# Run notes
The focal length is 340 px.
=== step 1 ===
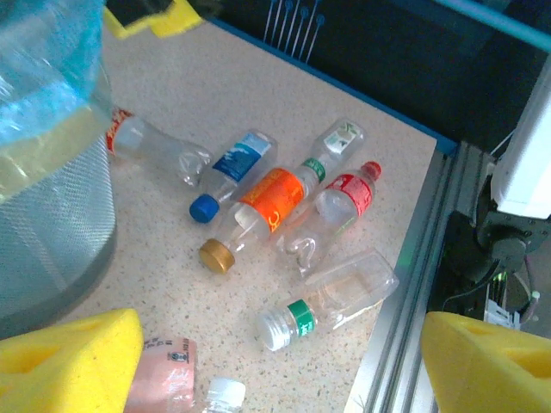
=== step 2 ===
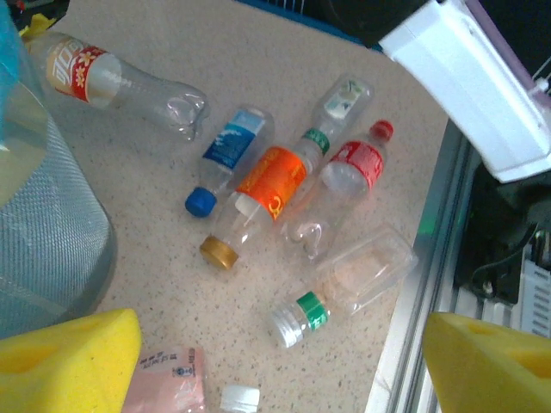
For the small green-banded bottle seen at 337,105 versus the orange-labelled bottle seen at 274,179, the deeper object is the small green-banded bottle.
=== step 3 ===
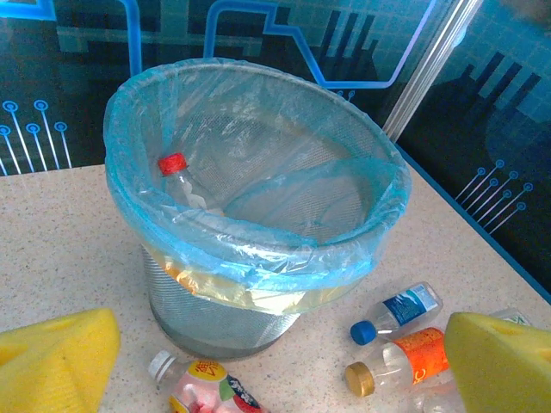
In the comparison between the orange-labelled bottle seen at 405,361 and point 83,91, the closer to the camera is the orange-labelled bottle seen at 405,361.
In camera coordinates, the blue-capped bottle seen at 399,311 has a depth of 48.1 centimeters.
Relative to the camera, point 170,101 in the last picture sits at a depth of 34.5 centimeters.
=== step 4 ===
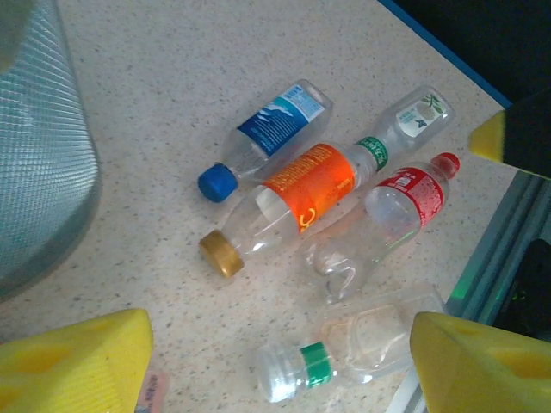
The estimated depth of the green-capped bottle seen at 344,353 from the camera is 26.0 centimeters.
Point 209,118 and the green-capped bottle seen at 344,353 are 26.4 centimeters apart.
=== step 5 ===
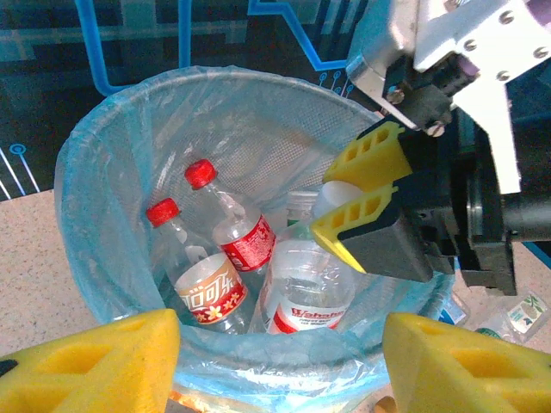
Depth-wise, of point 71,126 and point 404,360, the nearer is point 404,360.
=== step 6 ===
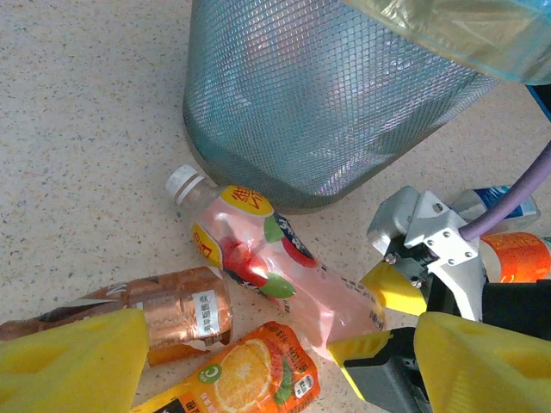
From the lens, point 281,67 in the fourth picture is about 41.8 centimeters away.
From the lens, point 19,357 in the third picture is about 6.6 centimeters away.
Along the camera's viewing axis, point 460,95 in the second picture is 27.4 centimeters out.
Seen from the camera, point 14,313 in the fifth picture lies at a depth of 39.6 centimeters.
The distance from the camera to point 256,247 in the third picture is 21.8 centimeters.
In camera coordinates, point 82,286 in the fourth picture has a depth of 26.7 centimeters.
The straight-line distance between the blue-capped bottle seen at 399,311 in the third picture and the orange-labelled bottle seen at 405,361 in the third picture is 7.0 centimeters.
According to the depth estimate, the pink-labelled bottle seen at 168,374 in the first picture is 26.6 centimeters from the camera.
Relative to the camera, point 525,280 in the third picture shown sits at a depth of 67.6 centimeters.
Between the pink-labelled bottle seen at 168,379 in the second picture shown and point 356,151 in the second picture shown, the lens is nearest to the pink-labelled bottle seen at 168,379 in the second picture shown.
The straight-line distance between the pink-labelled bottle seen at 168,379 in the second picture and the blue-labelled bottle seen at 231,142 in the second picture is 25.2 centimeters.
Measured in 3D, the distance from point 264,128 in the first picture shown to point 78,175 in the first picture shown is 37.3 centimeters.
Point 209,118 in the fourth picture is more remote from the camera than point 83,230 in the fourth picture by 8.8 centimeters.
